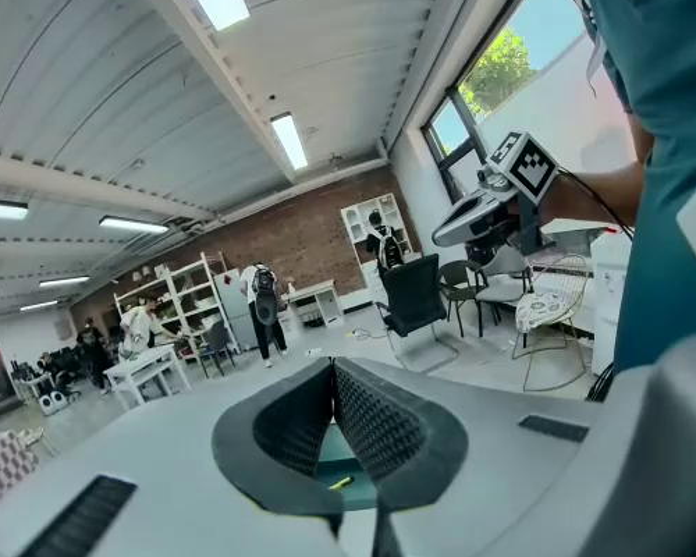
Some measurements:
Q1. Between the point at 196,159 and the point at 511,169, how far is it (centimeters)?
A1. 338.6 cm.

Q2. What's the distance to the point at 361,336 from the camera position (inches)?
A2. 133.6 in.

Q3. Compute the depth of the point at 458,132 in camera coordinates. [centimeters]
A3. 255.1 cm.

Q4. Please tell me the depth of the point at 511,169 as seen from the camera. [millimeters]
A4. 191 mm.

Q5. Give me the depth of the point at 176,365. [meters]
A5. 2.402 m.

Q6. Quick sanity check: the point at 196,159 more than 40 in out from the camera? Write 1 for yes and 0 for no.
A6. 1

